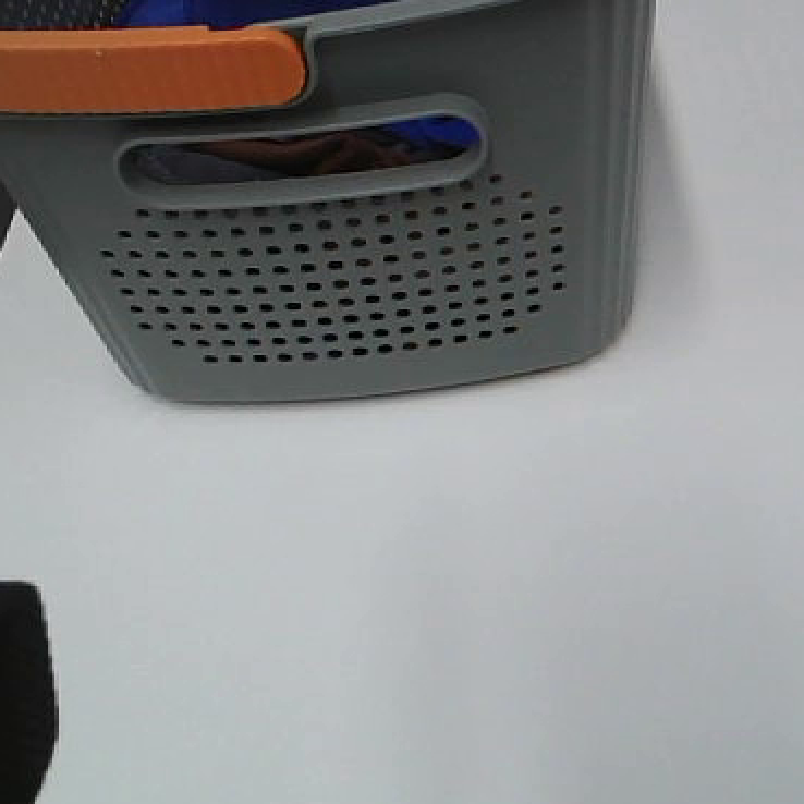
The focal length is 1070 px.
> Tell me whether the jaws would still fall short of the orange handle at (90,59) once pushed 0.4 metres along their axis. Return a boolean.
false
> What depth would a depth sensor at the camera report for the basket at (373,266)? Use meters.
I'd estimate 0.393 metres.
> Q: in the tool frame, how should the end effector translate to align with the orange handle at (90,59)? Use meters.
Go 0.108 metres to the left and 0.045 metres up.
